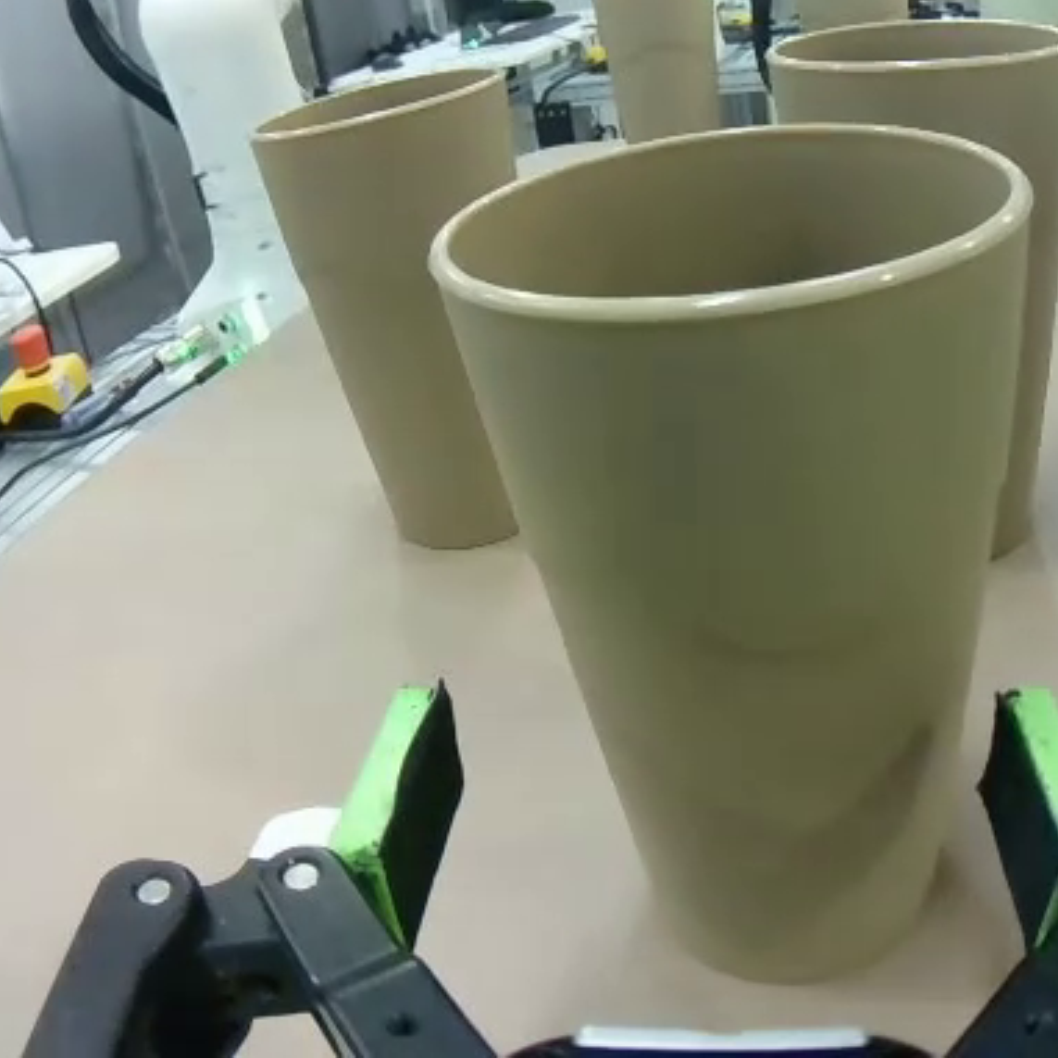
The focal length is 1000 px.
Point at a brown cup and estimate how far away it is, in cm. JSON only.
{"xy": [370, 168], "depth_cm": 28.1}
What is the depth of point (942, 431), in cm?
12.5
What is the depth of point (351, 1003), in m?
0.07
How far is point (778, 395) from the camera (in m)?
0.11
